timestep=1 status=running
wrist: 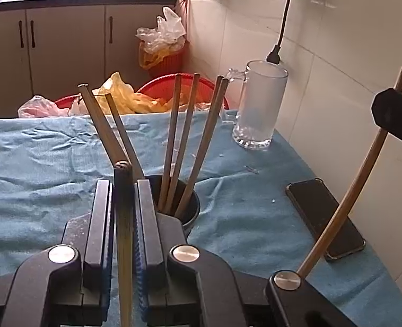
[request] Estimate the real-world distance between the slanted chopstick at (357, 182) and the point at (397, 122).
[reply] 4.2 cm
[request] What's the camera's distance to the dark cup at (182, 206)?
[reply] 36.1 cm
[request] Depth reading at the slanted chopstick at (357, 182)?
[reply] 16.6 cm
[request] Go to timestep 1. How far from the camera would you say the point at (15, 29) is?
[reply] 120.4 cm
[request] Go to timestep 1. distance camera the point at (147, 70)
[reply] 158.3 cm
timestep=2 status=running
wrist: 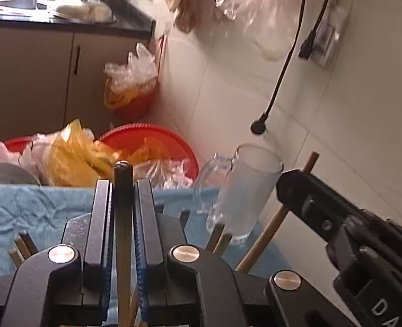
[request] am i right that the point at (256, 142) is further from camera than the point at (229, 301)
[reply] yes
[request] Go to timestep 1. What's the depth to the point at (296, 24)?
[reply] 73.0 cm
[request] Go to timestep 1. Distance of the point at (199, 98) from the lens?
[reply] 105.8 cm
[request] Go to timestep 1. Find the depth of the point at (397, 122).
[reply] 13.5 cm
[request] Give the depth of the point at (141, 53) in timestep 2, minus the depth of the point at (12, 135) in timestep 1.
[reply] 61.8 cm
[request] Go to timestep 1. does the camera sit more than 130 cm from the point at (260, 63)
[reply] no
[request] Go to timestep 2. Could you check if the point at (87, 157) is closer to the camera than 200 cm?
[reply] yes
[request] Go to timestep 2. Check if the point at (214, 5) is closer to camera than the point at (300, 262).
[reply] no
